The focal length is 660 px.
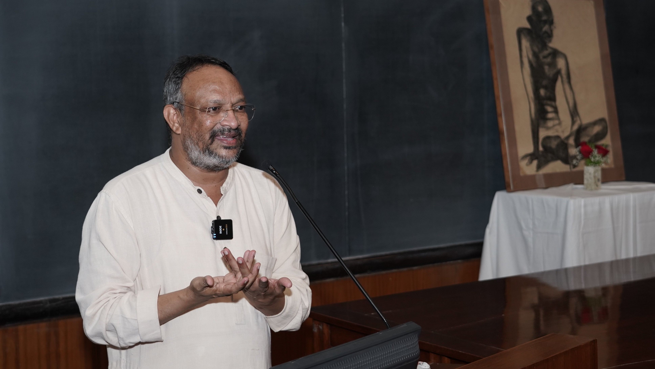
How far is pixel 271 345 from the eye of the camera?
340cm

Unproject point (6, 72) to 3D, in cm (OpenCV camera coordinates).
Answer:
(-149, -52, 304)

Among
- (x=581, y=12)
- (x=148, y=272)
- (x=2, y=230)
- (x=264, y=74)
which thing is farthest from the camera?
(x=581, y=12)

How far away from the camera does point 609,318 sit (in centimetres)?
222

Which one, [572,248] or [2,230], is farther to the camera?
[572,248]

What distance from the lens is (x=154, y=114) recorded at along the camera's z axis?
341 cm

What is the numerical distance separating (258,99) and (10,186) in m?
1.37

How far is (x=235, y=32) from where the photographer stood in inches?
143

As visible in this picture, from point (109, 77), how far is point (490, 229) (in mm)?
2654

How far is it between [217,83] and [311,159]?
2.01m

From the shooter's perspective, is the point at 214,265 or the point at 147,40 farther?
the point at 147,40

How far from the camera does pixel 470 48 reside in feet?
15.1

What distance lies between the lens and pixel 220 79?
1.97 metres

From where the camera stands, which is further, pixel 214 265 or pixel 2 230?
pixel 2 230

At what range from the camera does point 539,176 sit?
14.7ft

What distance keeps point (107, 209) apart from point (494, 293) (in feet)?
5.05

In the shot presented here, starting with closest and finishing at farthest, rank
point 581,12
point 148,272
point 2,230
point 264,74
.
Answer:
point 148,272 < point 2,230 < point 264,74 < point 581,12

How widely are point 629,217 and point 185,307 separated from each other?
3.58m

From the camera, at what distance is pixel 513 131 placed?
14.5ft

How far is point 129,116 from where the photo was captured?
132 inches

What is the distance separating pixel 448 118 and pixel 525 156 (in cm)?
58

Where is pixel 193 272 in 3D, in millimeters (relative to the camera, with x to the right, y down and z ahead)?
(-384, 251, 1887)

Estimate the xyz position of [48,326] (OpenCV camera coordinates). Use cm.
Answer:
(-135, 68, 319)
